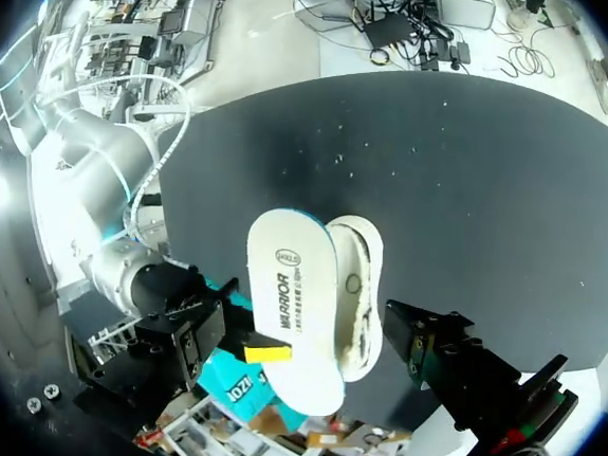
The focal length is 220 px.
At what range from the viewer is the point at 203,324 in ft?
0.261

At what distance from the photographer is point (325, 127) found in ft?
0.822

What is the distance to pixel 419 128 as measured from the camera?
0.194m

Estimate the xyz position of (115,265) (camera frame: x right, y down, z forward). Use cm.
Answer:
(-21.8, 4.3, 18.8)

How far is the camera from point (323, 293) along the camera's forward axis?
0.137 meters

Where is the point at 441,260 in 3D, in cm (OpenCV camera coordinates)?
(15.8, 3.8, 22.0)

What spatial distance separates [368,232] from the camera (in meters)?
0.240

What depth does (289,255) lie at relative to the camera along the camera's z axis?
0.138 metres

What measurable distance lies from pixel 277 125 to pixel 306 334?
0.260 m

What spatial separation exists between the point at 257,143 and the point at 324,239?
0.802 feet

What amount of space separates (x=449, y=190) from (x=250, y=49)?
145.9 cm

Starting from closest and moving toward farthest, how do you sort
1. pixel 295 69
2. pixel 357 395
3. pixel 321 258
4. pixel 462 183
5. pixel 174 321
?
pixel 174 321 < pixel 321 258 < pixel 462 183 < pixel 357 395 < pixel 295 69

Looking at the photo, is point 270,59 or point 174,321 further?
point 270,59

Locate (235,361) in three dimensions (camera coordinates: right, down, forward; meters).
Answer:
(-0.122, 0.239, 0.336)

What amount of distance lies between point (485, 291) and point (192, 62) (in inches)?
80.95

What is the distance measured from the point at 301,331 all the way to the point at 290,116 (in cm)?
25.4

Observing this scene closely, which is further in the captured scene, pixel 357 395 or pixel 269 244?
pixel 357 395

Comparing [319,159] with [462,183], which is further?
[319,159]

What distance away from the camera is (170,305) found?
0.170m

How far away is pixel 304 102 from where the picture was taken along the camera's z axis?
25.4 cm

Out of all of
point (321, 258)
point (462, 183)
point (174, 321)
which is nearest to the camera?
point (174, 321)

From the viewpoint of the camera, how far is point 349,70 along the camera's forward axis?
2.472ft

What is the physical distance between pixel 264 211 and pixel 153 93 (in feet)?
8.959
